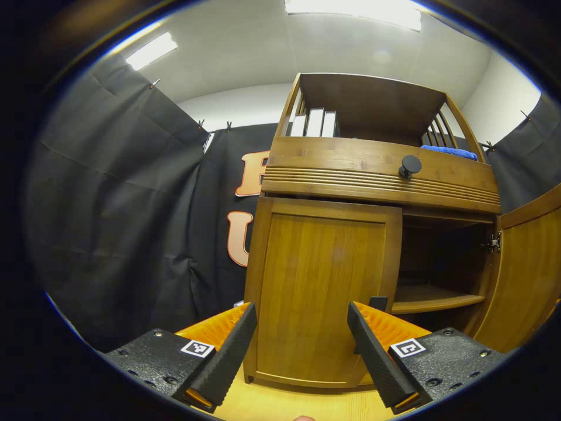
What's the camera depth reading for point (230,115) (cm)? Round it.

Approximately 194 centimetres.

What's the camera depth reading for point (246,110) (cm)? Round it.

Approximately 189 centimetres.

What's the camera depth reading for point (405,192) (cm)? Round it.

Approximately 28 centimetres.

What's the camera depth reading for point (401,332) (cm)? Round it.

Approximately 7 centimetres.

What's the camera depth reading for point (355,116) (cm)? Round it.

Approximately 72 centimetres.

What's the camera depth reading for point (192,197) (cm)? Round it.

Approximately 105 centimetres.

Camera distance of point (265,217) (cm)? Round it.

Approximately 35 centimetres.

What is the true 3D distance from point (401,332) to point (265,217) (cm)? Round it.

Approximately 31 centimetres.

